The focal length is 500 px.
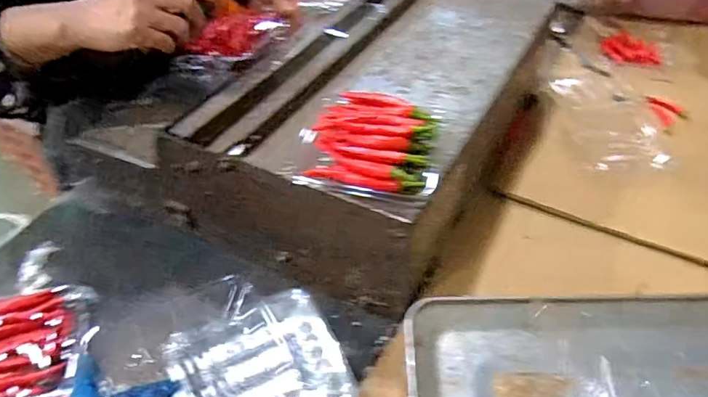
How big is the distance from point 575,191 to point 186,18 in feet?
1.618

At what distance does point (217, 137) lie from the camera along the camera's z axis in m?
0.515

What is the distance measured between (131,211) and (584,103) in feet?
2.193

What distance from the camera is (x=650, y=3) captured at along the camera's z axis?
89.2 centimetres

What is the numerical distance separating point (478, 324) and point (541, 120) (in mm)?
436

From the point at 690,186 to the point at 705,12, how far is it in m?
0.454

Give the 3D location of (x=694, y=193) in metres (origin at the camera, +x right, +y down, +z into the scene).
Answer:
(0.424, -0.006, 0.602)

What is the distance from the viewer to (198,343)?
1.437 ft

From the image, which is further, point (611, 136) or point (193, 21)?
point (611, 136)

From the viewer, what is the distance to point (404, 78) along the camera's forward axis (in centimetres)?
56.5

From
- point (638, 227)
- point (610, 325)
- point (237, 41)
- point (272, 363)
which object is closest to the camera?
point (610, 325)

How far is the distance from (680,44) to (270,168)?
76.6 cm

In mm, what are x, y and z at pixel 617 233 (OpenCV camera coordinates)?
(313, 42, 576)

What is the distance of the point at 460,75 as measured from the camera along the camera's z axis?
0.565m

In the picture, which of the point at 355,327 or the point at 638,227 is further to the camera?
the point at 638,227

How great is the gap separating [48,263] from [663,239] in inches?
28.56

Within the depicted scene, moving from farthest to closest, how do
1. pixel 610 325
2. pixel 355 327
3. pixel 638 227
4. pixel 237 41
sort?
1. pixel 237 41
2. pixel 638 227
3. pixel 355 327
4. pixel 610 325

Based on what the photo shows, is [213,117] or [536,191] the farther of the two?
[536,191]

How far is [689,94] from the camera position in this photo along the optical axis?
750 mm

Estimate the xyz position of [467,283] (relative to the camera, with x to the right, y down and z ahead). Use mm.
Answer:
(123, 92, 528)

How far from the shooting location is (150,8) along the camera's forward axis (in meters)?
0.546

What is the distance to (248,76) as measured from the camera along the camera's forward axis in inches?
22.72

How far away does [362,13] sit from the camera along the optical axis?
26.18 inches
